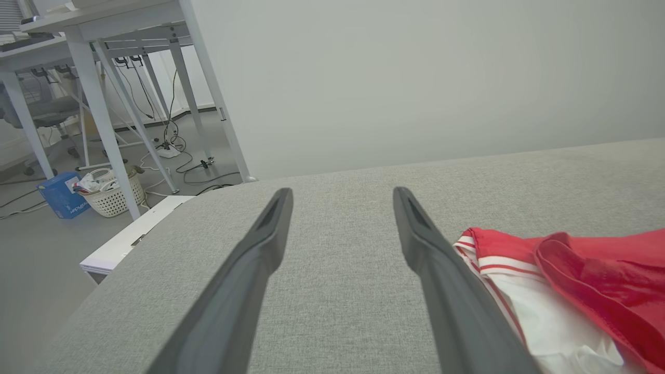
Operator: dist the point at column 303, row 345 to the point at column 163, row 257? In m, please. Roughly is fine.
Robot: 0.24 m.
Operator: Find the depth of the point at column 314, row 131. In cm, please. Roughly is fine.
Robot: 68 cm.
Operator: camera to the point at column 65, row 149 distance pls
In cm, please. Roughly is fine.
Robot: 212 cm.
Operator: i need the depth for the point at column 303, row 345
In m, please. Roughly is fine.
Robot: 0.21 m.
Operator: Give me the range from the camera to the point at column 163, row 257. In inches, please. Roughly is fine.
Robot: 13 in.
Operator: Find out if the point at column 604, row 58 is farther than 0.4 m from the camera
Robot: Yes.
